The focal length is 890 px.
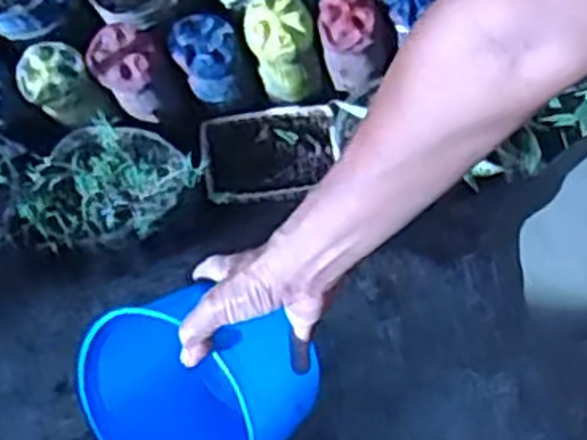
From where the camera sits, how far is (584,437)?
1.241m

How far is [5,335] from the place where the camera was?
1.419 m

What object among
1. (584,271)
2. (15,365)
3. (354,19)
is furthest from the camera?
(15,365)

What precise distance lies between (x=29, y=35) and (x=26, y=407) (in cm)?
54.2

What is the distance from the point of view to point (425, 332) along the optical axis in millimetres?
1340

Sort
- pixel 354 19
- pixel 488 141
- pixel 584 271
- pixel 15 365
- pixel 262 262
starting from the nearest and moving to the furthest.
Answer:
1. pixel 488 141
2. pixel 262 262
3. pixel 584 271
4. pixel 354 19
5. pixel 15 365

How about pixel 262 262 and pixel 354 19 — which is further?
pixel 354 19

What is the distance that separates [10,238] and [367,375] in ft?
1.741

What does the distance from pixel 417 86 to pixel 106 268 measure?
1051 mm

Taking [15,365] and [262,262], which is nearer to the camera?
[262,262]

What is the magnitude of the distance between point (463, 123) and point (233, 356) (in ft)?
0.924

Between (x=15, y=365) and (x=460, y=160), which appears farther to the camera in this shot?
(x=15, y=365)

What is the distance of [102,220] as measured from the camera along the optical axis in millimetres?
1258

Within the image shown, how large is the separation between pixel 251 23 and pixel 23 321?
0.570 metres

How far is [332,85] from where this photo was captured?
1342 millimetres

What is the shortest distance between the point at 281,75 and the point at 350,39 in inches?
4.77

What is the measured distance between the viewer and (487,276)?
134.2cm

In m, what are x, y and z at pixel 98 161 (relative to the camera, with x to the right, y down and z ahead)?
(-0.257, -0.078, 1.251)

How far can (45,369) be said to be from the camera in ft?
4.572

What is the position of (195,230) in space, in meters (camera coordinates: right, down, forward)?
(-0.149, 0.017, 1.430)

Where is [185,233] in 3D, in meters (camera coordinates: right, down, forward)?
(-0.163, 0.022, 1.429)

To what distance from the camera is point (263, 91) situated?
135.3cm

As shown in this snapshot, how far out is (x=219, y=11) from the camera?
1.323m
